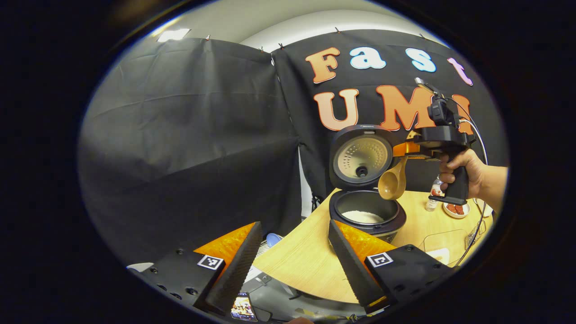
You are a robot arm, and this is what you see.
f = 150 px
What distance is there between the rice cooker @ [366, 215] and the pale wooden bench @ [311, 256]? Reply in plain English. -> Just about 26.1 cm.
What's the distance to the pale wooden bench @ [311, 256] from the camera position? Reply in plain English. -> Its depth is about 37.4 cm.
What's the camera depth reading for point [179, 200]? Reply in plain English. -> 48.2 cm from the camera.
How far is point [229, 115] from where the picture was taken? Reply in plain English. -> Point [229, 115] sits about 68.2 cm away.
